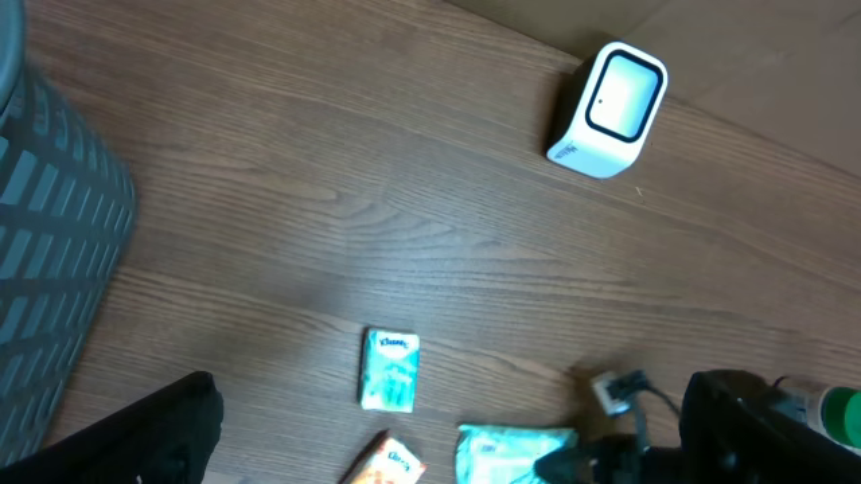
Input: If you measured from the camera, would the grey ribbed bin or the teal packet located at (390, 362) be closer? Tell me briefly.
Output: The grey ribbed bin is in front.
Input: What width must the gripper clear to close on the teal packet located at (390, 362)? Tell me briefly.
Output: About 5.3 centimetres.
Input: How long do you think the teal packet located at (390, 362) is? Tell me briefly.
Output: Roughly 7.5 centimetres at its longest.
